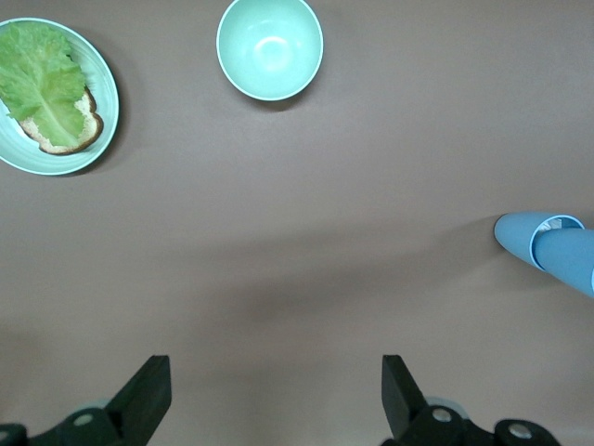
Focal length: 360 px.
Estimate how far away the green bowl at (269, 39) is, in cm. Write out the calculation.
Real size ≈ 13.6 cm
Edges: (217, 50), (322, 50)
Size in pixels = 322 - 217 = 105 px
Depth = focal length × real size / size in pixels = 360 × 13.6 / 105 = 46.6 cm
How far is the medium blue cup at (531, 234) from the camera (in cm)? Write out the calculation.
Real size ≈ 7.3 cm
Edges: (513, 254), (551, 213)
Size in pixels = √((551 - 513)² + (254 - 213)²) = 56 px
Depth = focal length × real size / size in pixels = 360 × 7.3 / 56 = 46.9 cm
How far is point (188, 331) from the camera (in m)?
0.57
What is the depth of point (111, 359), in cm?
57.4
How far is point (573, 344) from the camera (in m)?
0.61
